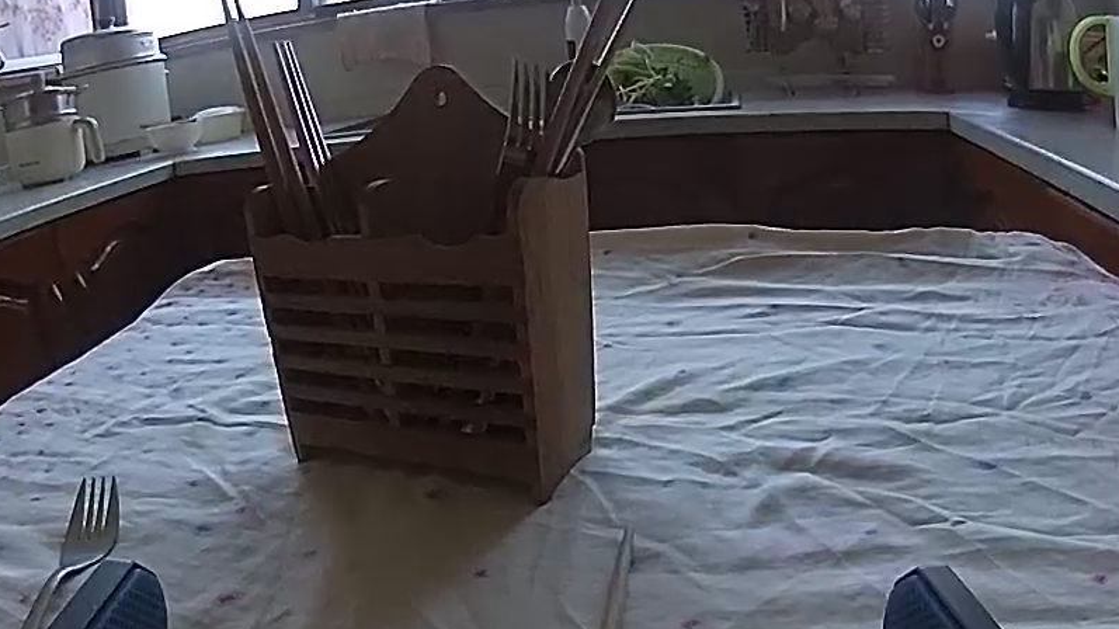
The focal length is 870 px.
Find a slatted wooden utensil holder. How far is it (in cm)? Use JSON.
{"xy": [412, 350], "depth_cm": 38.1}
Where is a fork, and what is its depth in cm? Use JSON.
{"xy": [91, 534], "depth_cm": 36.3}
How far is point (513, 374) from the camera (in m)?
0.362
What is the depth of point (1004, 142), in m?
0.959
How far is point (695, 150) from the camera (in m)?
1.374
